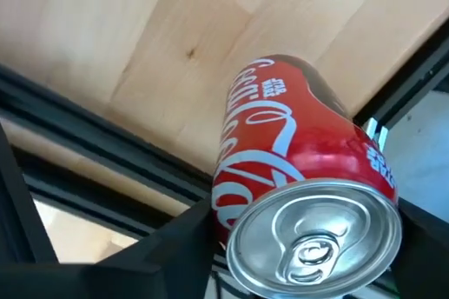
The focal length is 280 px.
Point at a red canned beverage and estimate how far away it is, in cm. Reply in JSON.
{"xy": [306, 192], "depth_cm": 7.4}
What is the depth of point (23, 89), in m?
0.177
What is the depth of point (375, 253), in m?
0.085
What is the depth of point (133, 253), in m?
0.064
